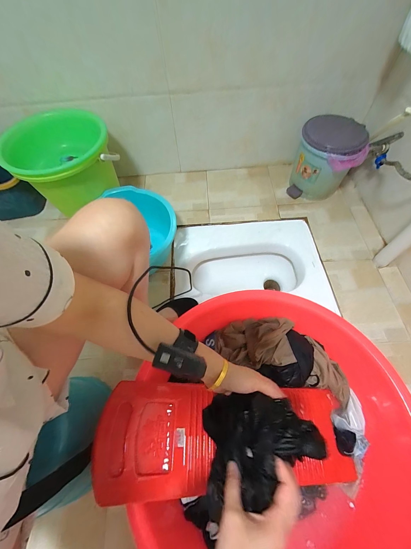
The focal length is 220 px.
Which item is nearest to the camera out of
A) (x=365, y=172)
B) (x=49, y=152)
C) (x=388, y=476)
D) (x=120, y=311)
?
(x=120, y=311)

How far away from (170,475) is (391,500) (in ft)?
1.446

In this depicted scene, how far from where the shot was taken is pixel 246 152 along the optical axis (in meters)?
1.028

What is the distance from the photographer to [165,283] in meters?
0.832

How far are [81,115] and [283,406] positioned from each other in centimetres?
102.0

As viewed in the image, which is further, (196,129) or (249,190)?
(249,190)

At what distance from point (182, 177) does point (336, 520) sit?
122.6 centimetres

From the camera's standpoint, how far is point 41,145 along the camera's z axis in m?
0.837

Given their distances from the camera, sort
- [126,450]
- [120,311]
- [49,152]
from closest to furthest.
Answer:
[120,311] → [126,450] → [49,152]

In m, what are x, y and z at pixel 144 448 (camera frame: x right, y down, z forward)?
(-0.117, 0.332, 0.426)

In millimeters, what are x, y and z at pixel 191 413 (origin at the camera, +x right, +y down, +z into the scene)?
(-29, 293, 469)

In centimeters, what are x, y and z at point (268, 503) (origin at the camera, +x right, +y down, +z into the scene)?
(7.7, 27.8, 27.1)

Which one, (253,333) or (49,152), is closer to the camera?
(253,333)

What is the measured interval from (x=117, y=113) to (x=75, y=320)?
0.848 metres

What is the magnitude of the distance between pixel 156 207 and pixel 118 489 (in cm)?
76.4

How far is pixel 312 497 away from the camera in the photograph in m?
0.497

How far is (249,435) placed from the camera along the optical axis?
0.321 metres

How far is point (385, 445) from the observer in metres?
0.489

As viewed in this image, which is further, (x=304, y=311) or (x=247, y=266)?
(x=247, y=266)

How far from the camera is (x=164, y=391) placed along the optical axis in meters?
0.480

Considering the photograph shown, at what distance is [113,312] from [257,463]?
0.924ft

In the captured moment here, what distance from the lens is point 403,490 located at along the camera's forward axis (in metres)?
0.437

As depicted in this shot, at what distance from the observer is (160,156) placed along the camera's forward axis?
103.0cm
